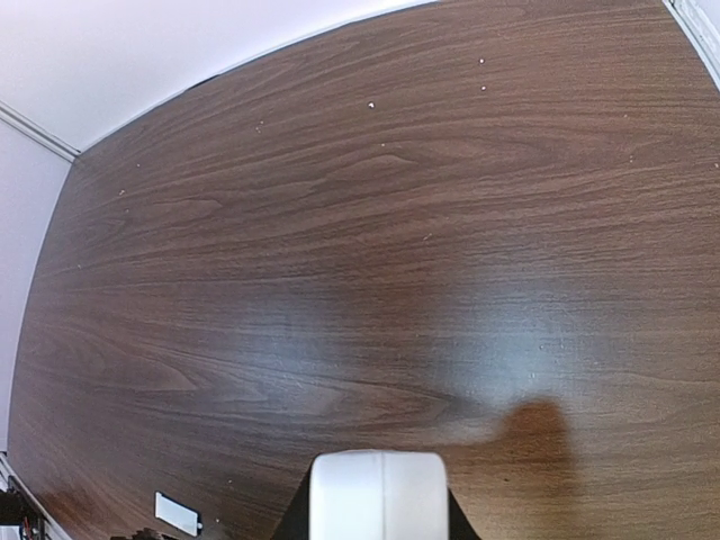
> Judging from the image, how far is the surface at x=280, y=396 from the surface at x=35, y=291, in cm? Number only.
67.4
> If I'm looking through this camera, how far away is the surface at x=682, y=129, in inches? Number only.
8.4
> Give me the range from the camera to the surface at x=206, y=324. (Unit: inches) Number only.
13.0
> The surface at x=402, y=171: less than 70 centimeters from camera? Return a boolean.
True
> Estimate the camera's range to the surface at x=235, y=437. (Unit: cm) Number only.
27.9
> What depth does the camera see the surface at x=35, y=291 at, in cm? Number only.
57.0
